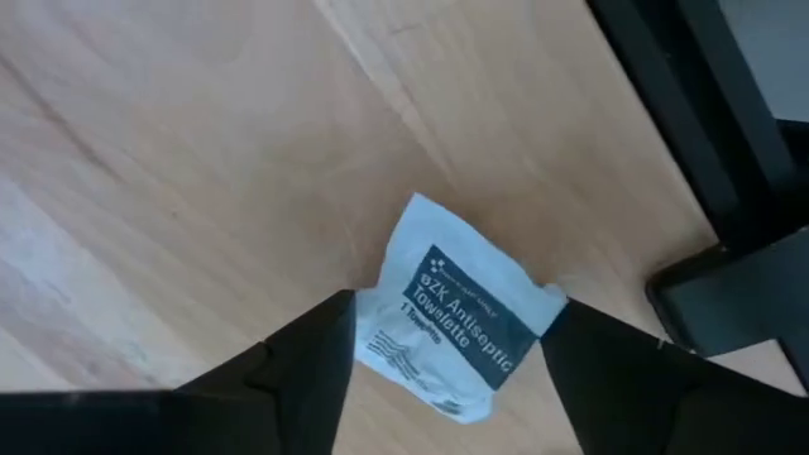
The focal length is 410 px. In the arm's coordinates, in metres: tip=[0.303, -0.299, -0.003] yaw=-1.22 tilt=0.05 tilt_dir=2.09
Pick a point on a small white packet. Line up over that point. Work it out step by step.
Small white packet: at (456, 314)
Where the gripper would land: (445, 302)
Offset right in the image ≈ 0.002 m
Offset up in the image ≈ 0.005 m, after correcting for the viewing angle (in raw pixels, the point is below the landing spot)
Image right, in the arm's axes = (cos(yaw), sin(yaw)) = (cos(-1.22), sin(-1.22)) = (0.344, -0.939)
Image up, in the arm's axes = (-sin(yaw), cos(yaw)) = (0.939, 0.344)
Move = offset right × image right + offset up × image up = 0.002 × (0.344, -0.939) + 0.005 × (0.939, 0.344) = (0.005, 0.000) m
Target = tip + move = (0.303, -0.299) + (0.005, 0.000) = (0.308, -0.299) m
Length of the move = √(0.005² + 0.000²) = 0.005 m
Lined up to begin with (within 0.02 m)? 0.005 < 0.02, so yes
